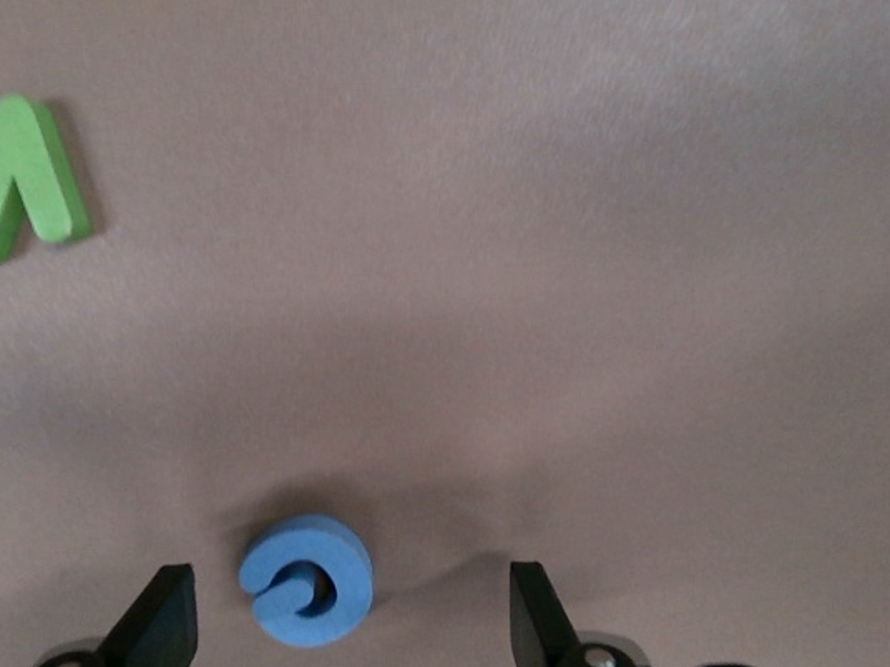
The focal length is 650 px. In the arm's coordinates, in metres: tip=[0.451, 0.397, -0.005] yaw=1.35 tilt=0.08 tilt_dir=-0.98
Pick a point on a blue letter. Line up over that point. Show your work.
Blue letter: at (304, 579)
Going straight down, the gripper lands at: (351, 583)
Offset right in the image ≈ -0.010 m
Offset up in the image ≈ 0.007 m
Image right, in the arm's axes = (cos(yaw), sin(yaw)) = (cos(1.35), sin(1.35)) = (0.219, 0.976)
Image up, in the arm's axes = (-sin(yaw), cos(yaw)) = (-0.976, 0.219)
Move = offset right × image right + offset up × image up = -0.010 × (0.219, 0.976) + 0.007 × (-0.976, 0.219) = (-0.009, -0.008) m
New position = tip + move = (0.451, 0.397) + (-0.009, -0.008) = (0.442, 0.389) m
Length of the move = √((-0.009)² + (-0.008)²) = 0.012 m
Already lined up (within 0.02 m)? 0.012 < 0.02, so yes
